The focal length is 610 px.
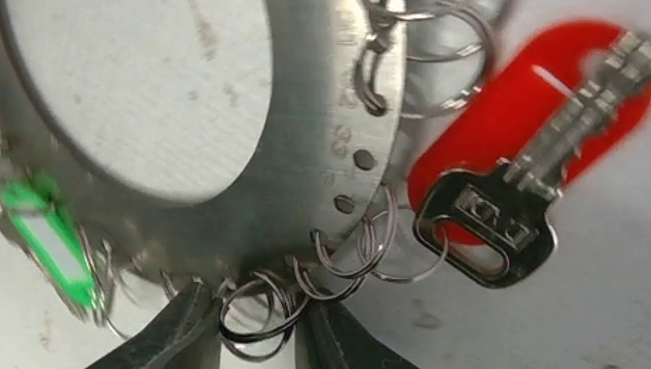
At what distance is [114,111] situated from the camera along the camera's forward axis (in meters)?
0.154

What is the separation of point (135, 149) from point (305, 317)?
0.219 ft

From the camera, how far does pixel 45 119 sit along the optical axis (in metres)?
0.168

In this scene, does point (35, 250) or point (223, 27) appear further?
point (35, 250)

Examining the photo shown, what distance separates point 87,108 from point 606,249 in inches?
4.94

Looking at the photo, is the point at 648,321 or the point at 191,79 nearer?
the point at 648,321

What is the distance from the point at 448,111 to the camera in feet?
0.375

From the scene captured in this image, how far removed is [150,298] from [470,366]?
0.097m

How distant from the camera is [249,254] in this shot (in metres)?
0.153

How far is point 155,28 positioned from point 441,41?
0.065 metres

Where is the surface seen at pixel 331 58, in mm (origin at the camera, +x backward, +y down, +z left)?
(-120, -24, -1)

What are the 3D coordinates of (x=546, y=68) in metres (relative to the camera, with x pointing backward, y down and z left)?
(-0.104, -0.019, -0.036)

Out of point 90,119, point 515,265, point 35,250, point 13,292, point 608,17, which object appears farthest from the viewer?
point 13,292

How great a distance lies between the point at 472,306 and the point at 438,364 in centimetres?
1.9

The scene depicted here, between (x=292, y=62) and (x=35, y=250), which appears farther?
(x=35, y=250)

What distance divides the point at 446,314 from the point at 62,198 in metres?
0.118

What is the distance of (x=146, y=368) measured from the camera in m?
0.086

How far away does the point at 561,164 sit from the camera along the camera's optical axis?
0.109 metres

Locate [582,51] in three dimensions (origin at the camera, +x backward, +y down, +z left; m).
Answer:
(-0.101, -0.021, -0.040)

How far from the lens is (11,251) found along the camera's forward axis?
208 millimetres

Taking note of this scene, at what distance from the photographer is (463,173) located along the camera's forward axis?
117 millimetres

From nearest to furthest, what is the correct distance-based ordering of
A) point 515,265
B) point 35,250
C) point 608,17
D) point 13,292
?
point 608,17, point 515,265, point 35,250, point 13,292

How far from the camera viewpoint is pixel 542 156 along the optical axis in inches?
4.33
